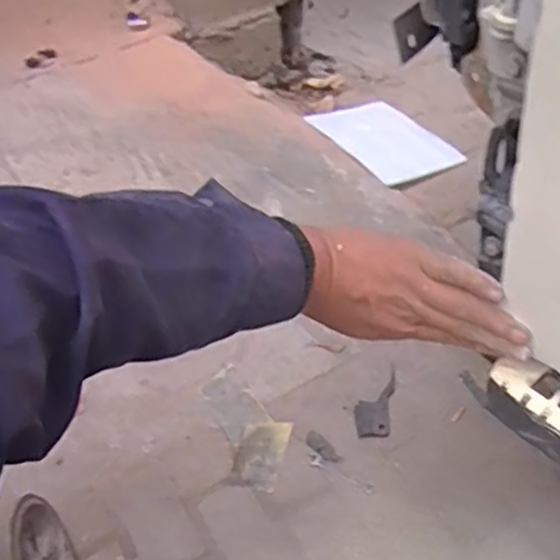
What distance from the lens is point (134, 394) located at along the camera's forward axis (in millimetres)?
1154

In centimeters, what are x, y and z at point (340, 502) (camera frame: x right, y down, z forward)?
(9.1, 33.5, 99.8)

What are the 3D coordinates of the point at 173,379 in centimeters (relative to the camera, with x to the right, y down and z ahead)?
(-17.2, 17.0, 116.7)

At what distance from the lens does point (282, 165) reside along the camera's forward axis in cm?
148.8

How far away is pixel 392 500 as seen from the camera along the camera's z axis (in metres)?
0.991

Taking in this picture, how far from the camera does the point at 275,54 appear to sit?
1.813 metres

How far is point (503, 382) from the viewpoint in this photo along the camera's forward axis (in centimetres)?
56.1

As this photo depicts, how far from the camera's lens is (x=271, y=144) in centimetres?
151.6

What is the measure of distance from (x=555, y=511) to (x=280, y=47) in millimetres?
1322

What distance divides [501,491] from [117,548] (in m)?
0.578

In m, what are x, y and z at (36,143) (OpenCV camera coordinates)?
(-0.472, -0.256, 1.534)

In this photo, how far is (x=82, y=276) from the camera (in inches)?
13.68

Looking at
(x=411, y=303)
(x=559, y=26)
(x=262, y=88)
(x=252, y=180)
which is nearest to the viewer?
(x=559, y=26)

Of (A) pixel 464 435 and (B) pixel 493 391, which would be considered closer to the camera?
(B) pixel 493 391

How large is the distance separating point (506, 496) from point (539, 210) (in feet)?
2.156

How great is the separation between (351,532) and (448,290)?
55.6cm

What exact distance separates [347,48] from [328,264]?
159.7 centimetres

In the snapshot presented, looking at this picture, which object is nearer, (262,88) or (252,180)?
(252,180)

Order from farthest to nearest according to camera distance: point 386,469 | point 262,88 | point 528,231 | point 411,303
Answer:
point 262,88 → point 386,469 → point 411,303 → point 528,231

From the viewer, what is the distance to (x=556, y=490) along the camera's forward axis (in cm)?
94.2

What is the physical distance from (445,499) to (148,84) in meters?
1.055

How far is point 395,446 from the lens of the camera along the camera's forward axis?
106.3 centimetres

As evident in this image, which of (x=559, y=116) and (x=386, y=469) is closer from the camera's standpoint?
(x=559, y=116)
